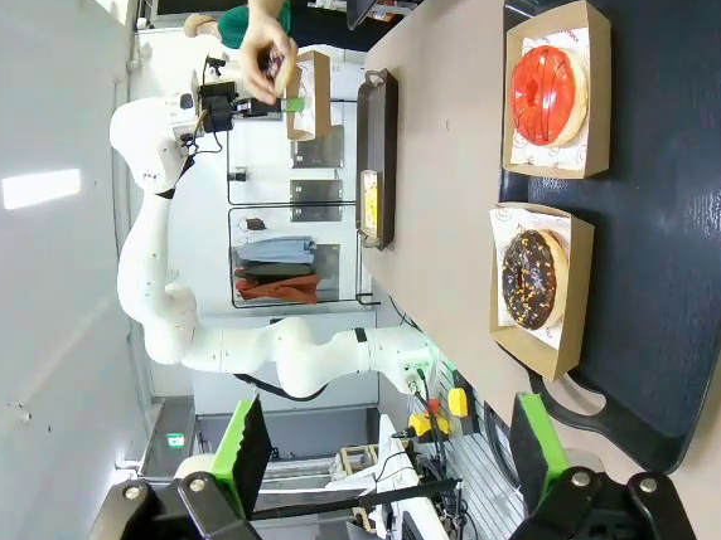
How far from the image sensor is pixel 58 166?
2.534 metres

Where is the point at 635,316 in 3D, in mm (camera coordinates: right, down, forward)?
(204, 34, 296)

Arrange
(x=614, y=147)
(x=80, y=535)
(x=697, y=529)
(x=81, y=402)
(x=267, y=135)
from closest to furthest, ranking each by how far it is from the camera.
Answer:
(x=697, y=529) < (x=614, y=147) < (x=80, y=535) < (x=81, y=402) < (x=267, y=135)

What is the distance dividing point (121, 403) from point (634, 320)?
4.205 meters

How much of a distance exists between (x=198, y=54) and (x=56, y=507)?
12.732ft

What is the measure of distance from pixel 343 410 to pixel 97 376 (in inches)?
108.41

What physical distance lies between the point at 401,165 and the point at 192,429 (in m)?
4.461

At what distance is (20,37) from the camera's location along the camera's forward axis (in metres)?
1.780

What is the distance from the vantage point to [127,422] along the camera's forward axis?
3.678 metres

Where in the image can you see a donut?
[274,67]

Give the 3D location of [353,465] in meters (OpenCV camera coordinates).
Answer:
(-0.064, 1.500, 3.302)

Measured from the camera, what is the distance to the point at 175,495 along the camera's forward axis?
9.2 cm

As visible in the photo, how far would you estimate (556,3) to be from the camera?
35.5cm

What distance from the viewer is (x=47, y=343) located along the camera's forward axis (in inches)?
92.33

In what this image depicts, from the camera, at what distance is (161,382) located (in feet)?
15.060

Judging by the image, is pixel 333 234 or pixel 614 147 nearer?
pixel 614 147

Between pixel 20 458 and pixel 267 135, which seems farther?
pixel 267 135

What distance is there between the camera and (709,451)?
222 mm
